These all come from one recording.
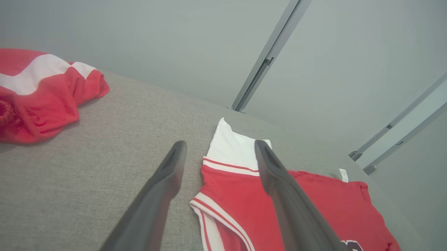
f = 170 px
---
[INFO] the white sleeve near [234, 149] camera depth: 30.0 centimetres
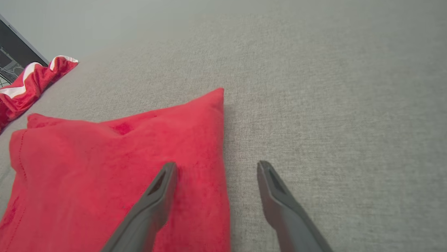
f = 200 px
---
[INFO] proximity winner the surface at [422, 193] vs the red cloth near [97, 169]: the surface at [422, 193]
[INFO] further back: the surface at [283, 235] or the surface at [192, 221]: the surface at [192, 221]
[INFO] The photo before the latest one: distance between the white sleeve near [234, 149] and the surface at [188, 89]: 46.4 centimetres
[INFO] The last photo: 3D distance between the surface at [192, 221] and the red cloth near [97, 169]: 7.3 centimetres
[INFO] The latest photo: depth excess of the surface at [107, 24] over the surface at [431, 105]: 60.9 centimetres
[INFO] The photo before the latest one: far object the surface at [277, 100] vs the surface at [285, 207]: the surface at [277, 100]
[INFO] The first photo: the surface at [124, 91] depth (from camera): 31.7 centimetres
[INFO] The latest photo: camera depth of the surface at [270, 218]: 8.0 centimetres
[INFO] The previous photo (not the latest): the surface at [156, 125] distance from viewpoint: 27.5 centimetres
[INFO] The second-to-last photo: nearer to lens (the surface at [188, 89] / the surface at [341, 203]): the surface at [341, 203]
